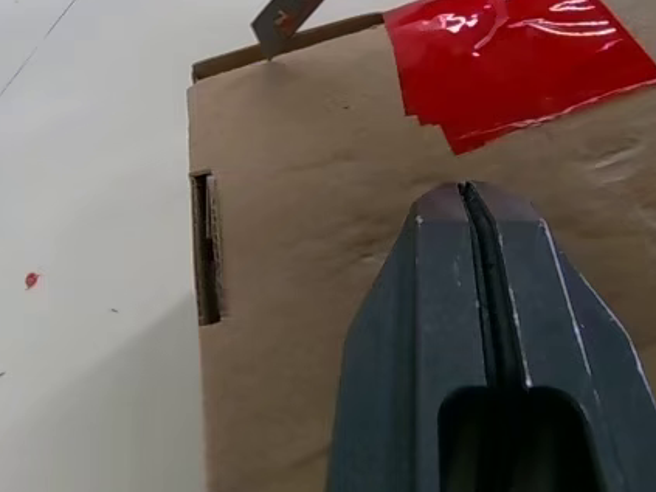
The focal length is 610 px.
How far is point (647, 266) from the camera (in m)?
0.094
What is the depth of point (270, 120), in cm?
13.3
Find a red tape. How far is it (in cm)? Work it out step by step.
Location: (509, 51)
Opposite edges: (401, 91), (613, 14)
Size in pixels = sqrt((613 - 401)^2 + (91 - 14)^2) = 226 px
Real size: about 4.9 cm
Distance = focal length * real size / size in pixels = 610 * 4.9 / 226 = 13.2 cm
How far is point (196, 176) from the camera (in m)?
0.128
